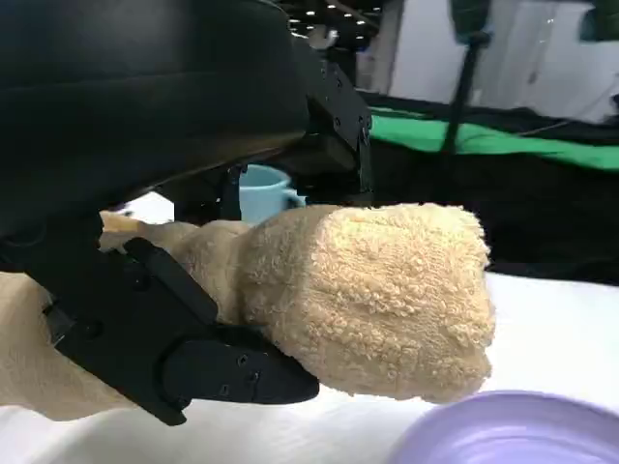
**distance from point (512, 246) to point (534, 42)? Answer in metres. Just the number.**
1.058

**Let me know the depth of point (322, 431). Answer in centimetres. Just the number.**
21.5

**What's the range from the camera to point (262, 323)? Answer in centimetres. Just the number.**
10.4

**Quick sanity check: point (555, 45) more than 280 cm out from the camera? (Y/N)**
N

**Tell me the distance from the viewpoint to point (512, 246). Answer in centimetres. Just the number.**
71.8

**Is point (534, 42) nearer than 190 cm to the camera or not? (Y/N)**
Y

